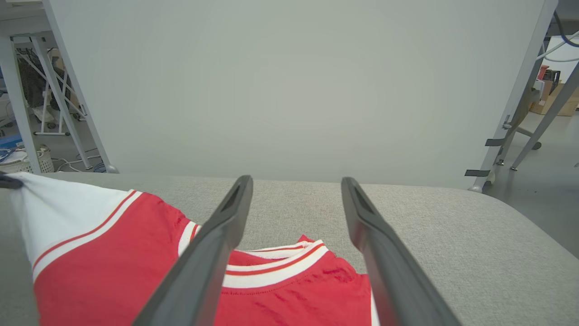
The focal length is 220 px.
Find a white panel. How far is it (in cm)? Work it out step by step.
Position in the image: (290, 81)
Edge pixels: (83, 94), (510, 94)
Size in the image = 510 - 83 = 427 px
Actual size: about 115.0 cm
Depth = focal length * actual size / size in the image = 220 * 115.0 / 427 = 59.3 cm
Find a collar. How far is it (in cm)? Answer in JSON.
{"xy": [276, 266], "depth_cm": 20.9}
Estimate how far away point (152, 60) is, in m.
0.570
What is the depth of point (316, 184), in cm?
42.3
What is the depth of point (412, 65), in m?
0.504
